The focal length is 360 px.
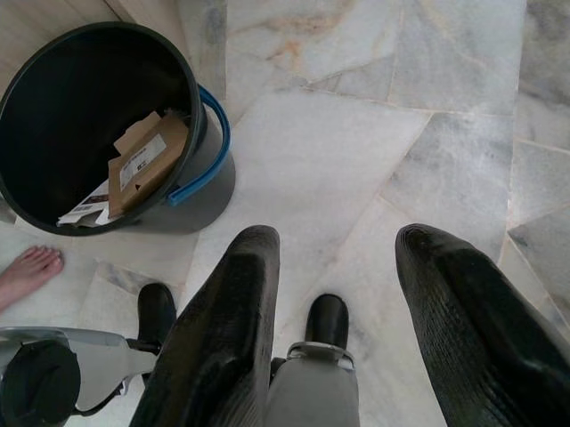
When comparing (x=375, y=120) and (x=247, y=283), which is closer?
(x=247, y=283)

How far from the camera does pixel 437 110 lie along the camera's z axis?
676 mm

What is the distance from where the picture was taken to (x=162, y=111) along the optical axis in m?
0.67

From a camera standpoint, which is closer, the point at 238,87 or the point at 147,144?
the point at 147,144

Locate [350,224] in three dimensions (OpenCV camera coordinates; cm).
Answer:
(12.6, 2.7, 66.1)

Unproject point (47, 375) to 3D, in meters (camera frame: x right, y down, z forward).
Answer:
(-0.212, 0.150, 0.328)

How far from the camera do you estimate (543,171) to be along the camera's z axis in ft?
2.08

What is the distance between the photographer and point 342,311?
618 mm

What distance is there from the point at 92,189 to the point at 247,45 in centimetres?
42.3

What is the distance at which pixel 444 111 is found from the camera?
67.4 cm

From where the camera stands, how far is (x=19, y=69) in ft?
1.76

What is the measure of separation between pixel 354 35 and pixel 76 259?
72.5 cm

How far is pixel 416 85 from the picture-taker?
68.9 centimetres

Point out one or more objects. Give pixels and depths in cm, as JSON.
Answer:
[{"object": "blue handle", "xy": [225, 137], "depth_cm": 52.3}]

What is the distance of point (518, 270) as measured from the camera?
615 mm

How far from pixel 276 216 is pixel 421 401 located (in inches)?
15.74

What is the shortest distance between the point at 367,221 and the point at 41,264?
65.0 cm

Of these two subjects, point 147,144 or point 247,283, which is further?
point 147,144
